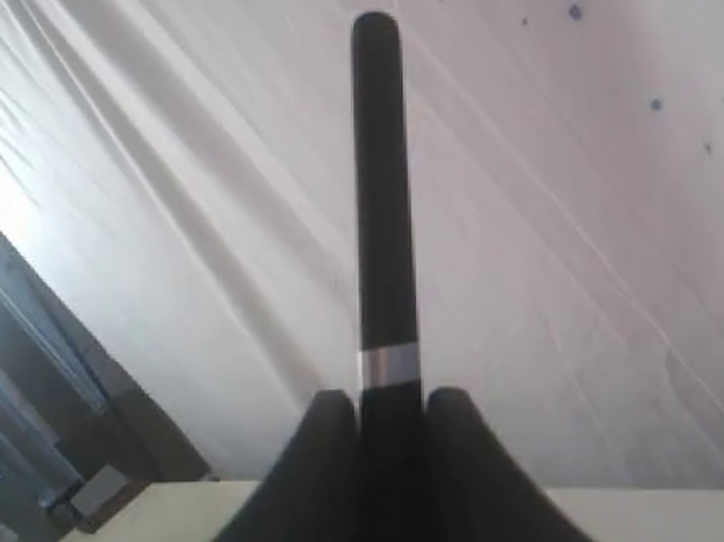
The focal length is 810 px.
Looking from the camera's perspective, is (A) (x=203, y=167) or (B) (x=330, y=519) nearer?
(B) (x=330, y=519)

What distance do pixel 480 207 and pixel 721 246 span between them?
219 millimetres

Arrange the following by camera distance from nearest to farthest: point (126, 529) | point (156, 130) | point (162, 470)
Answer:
point (156, 130)
point (126, 529)
point (162, 470)

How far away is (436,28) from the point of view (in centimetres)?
62.0

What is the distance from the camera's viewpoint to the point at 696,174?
53.0 cm

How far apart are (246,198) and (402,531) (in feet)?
3.235

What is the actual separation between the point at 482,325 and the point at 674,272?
0.262 meters

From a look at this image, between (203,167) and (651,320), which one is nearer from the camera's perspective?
(651,320)

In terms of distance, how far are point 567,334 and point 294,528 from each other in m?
0.684

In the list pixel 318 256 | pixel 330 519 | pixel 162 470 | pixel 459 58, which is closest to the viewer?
pixel 330 519

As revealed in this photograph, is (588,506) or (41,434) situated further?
(41,434)

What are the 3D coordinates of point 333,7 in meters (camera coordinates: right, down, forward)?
(-0.025, -0.229, 0.693)

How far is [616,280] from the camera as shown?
648mm

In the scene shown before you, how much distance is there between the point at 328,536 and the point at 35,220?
7.216 feet

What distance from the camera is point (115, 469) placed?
309.1 centimetres

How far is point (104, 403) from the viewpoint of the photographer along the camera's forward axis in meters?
3.029

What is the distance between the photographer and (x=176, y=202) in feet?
4.181

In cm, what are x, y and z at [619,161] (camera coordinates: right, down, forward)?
(18.4, -7.8, 57.0)

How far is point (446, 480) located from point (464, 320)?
2.521ft

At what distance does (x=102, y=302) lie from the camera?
6.804ft

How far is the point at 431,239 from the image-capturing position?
802mm

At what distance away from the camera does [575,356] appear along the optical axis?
0.751 meters

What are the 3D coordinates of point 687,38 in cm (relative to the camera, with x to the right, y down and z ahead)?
(19.4, -13.9, 47.7)
